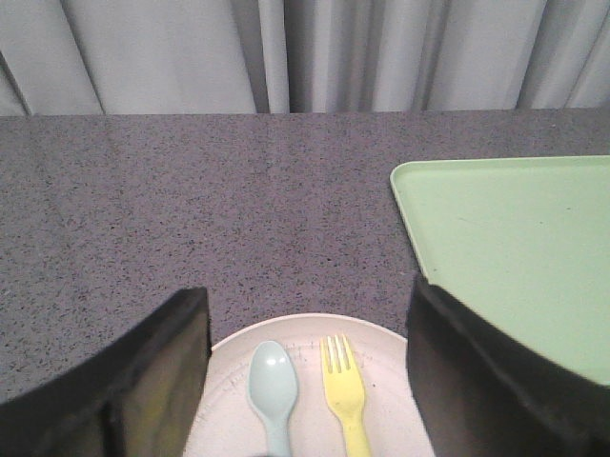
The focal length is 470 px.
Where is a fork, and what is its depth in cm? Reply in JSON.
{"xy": [344, 386], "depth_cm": 31.1}
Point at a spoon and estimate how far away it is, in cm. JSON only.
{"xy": [272, 378], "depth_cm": 31.2}
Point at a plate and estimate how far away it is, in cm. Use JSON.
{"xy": [227, 428], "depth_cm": 29.4}
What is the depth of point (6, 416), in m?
0.063
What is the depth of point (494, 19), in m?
0.563
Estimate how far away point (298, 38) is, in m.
0.582
